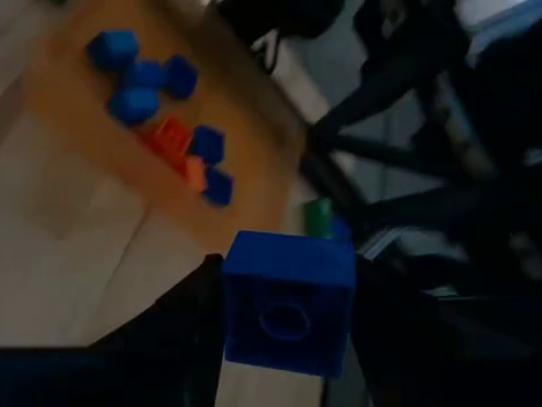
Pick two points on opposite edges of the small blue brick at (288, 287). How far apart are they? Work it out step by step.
Real span ≈ 3.5 cm
Endpoints: (277, 369), (295, 236)
Span in pixels = √((295 − 277)² + (369 − 236)²) = 134 px
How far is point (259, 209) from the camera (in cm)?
42.0
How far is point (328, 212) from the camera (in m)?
0.54
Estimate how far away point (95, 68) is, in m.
0.33
